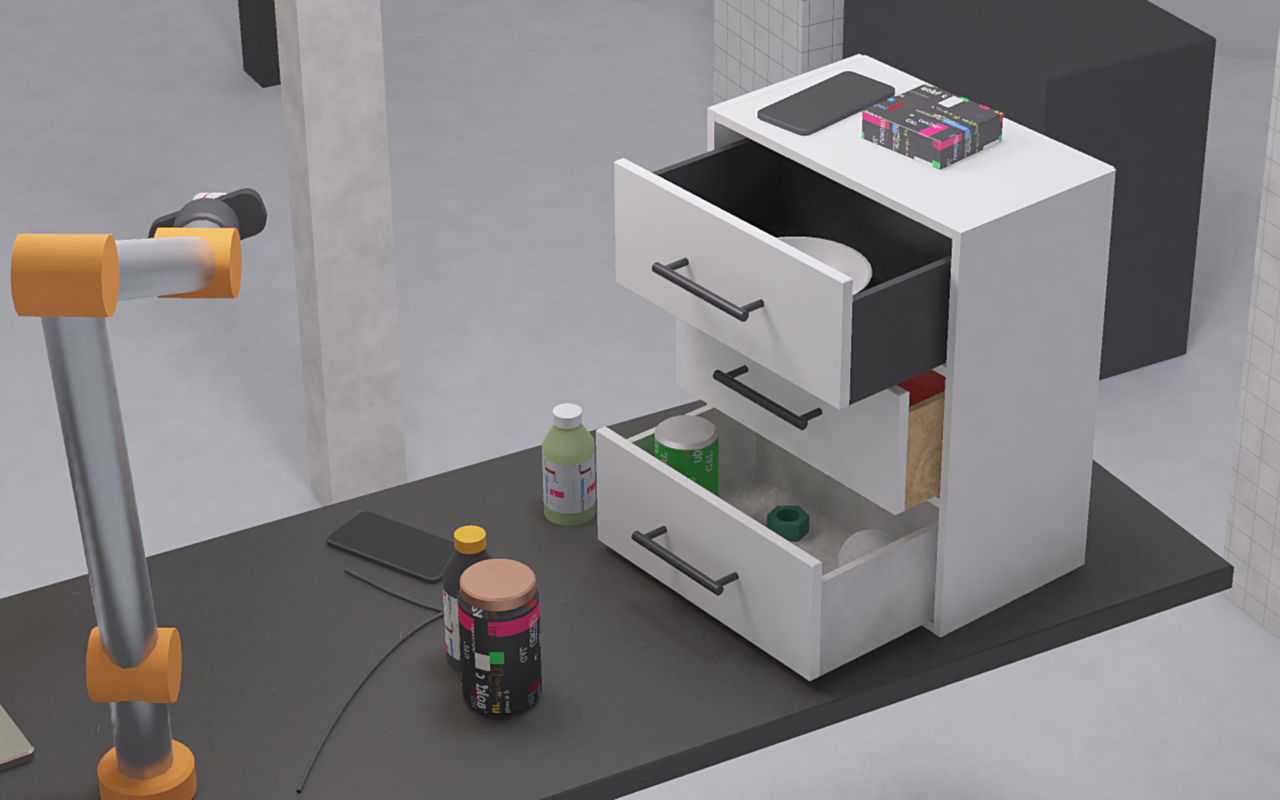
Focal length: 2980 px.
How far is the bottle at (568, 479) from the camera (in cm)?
327.8
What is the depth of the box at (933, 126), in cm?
290.4
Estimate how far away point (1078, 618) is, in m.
2.990
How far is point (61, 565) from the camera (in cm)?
448.0
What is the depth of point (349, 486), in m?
4.578
